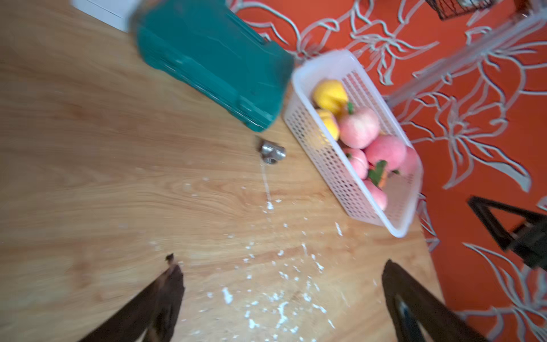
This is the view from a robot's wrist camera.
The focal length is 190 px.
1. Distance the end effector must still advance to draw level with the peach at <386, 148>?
approx. 305 mm
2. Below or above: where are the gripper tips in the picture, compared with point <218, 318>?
above
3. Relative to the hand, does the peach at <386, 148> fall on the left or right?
right
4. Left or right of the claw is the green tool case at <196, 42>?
left
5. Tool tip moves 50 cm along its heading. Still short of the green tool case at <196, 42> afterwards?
nope
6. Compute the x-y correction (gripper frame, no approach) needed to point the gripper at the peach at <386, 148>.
right 227 mm / down 62 mm
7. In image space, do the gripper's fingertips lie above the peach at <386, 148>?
nope
